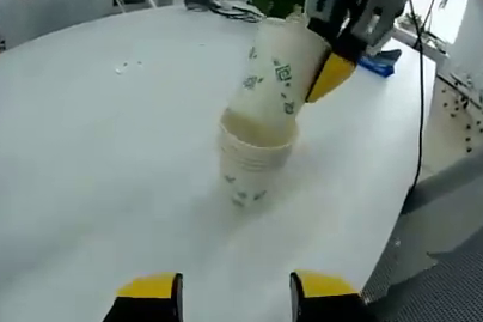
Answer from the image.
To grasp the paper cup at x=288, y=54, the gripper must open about 54mm.
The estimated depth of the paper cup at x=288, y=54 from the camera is 178mm.
